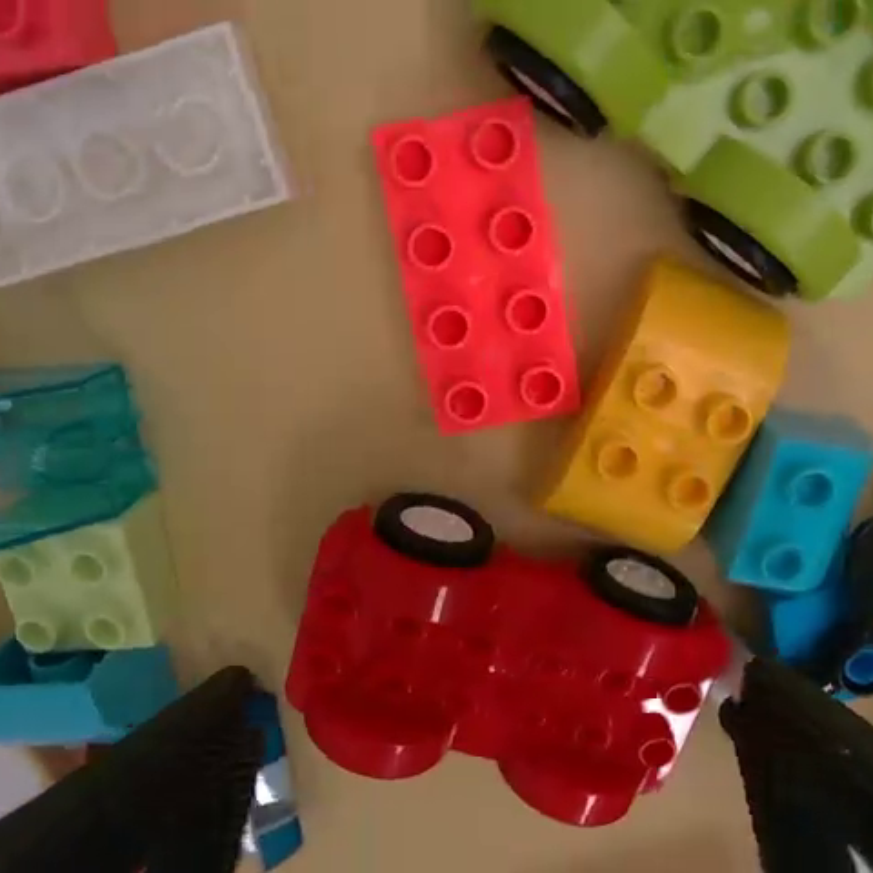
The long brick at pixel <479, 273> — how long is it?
Approximately 0.062 metres.
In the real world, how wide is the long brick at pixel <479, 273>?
Approximately 0.033 metres.
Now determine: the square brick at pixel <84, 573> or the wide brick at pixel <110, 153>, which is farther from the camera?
The square brick.
